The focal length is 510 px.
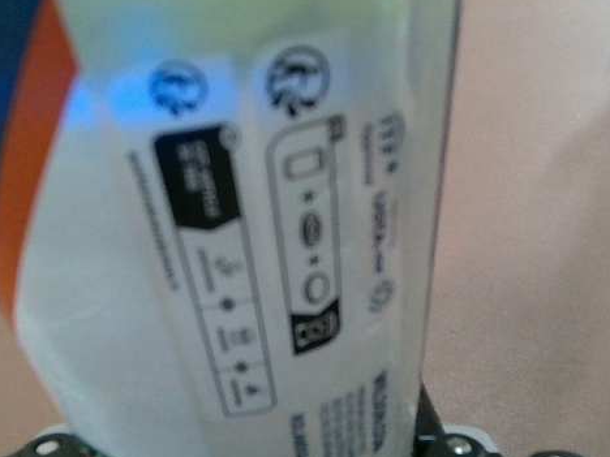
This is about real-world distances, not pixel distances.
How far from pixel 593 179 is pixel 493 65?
0.205 metres

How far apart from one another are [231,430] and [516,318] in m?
0.223

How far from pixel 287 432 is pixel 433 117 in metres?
0.049

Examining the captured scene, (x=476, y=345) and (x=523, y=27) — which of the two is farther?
(x=523, y=27)

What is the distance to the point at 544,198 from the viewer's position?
331 mm

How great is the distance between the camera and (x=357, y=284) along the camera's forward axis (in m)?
0.067

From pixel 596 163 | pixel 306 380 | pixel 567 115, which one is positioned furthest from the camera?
pixel 567 115

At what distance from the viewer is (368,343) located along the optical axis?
7.3cm

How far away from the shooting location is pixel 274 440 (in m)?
0.074

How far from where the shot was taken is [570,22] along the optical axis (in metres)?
0.571

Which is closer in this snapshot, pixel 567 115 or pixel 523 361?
pixel 523 361

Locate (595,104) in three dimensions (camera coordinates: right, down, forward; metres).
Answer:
(0.246, -0.105, 0.421)

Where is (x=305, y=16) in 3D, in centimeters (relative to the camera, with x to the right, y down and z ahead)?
(0.0, -2.1, 5.0)

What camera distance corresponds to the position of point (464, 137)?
1.309 feet

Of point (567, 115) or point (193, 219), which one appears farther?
point (567, 115)

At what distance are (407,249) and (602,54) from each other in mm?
542

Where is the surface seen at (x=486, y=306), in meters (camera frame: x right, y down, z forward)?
(0.096, 0.041, 0.266)

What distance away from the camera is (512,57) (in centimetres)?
50.9

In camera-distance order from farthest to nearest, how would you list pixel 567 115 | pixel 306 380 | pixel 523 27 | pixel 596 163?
1. pixel 523 27
2. pixel 567 115
3. pixel 596 163
4. pixel 306 380

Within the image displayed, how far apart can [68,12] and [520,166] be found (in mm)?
364

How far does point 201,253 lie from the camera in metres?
0.057

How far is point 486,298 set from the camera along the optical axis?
0.889 ft
